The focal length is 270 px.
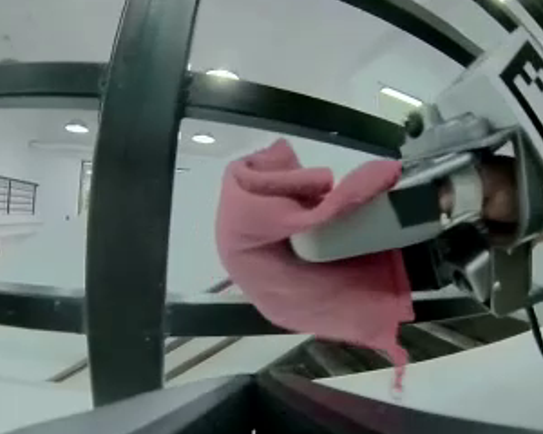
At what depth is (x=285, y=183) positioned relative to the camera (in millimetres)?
137

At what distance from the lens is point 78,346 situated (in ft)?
4.161

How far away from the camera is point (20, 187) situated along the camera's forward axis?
15.592 feet

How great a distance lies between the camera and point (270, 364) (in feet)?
5.148

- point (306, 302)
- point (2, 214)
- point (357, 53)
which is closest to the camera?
point (306, 302)

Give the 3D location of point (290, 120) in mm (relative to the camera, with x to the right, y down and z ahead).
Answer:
(17, -84, 233)

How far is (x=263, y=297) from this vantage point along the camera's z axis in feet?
0.525

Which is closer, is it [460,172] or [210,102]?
[460,172]

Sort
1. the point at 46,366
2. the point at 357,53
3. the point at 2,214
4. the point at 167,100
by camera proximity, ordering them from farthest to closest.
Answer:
1. the point at 2,214
2. the point at 357,53
3. the point at 46,366
4. the point at 167,100

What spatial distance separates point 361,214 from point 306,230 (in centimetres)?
2.8

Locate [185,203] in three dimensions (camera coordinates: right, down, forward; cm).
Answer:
(-49.2, -8.3, 151.9)

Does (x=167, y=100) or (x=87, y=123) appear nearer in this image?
(x=167, y=100)

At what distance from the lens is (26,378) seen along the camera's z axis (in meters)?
1.127

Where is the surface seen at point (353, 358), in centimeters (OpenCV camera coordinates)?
(49.0, 81.5, 142.6)

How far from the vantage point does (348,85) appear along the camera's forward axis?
305.0 centimetres

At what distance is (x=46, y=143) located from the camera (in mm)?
5366

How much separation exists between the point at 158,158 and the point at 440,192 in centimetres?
18.1

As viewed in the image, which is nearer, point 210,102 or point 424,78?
point 210,102

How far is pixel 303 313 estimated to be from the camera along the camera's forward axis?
159 millimetres

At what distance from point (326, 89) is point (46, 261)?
3.287m

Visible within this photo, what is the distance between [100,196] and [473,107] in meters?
0.250

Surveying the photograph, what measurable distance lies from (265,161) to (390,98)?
149.59 inches

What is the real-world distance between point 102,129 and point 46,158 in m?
7.711
